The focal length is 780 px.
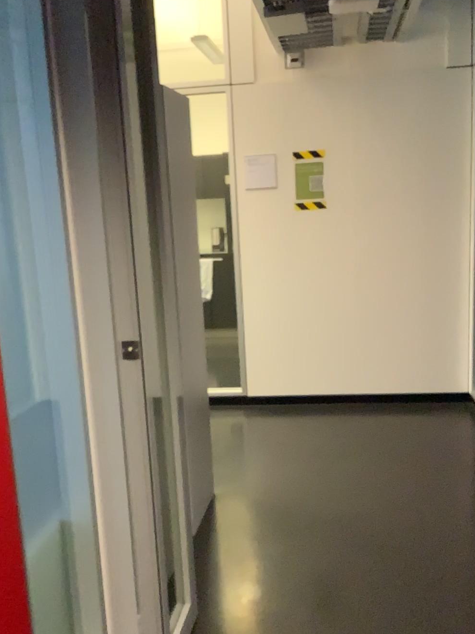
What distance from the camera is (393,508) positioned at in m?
3.54

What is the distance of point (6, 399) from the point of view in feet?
6.66

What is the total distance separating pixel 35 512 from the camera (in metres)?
2.07

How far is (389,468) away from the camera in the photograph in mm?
4046

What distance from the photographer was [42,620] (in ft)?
6.63

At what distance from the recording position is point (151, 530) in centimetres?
224

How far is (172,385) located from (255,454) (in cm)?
186

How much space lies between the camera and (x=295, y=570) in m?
2.99

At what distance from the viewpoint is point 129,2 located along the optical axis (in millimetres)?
2177

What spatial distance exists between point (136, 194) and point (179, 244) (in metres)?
1.09

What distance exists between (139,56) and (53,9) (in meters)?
0.41

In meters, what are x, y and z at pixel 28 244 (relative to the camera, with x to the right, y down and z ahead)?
(-0.53, -0.18, 1.95)

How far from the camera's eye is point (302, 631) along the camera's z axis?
101 inches

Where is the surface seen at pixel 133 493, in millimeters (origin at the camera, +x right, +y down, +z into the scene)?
(-294, 497, 2156)

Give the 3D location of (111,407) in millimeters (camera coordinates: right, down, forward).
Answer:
(-343, 245, 2091)

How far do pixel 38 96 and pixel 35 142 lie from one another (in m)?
0.11
